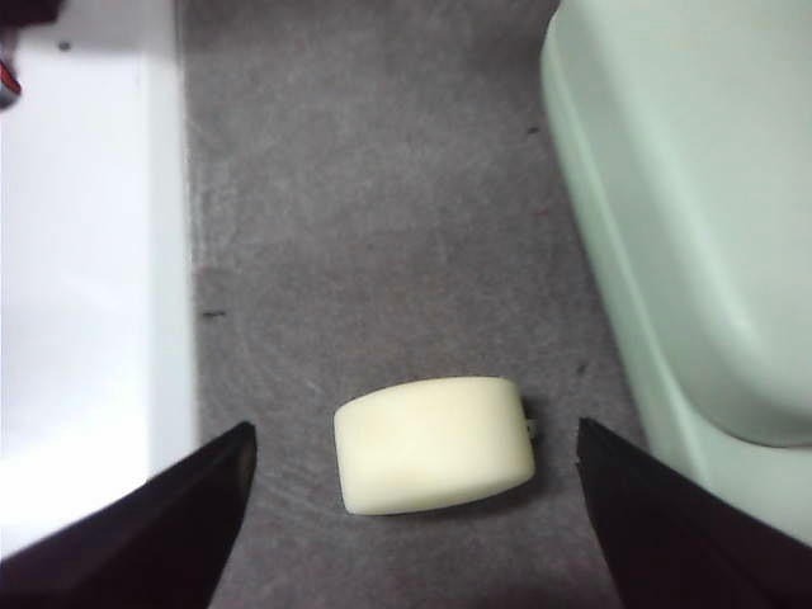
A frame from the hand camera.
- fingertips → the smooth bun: 4.3 cm
